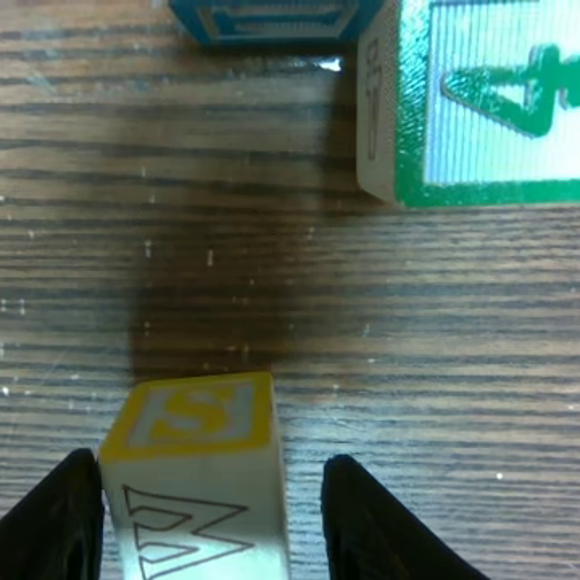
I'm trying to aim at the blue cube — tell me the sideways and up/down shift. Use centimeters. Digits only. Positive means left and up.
-0.7, +7.5

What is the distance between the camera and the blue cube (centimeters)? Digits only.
8.1

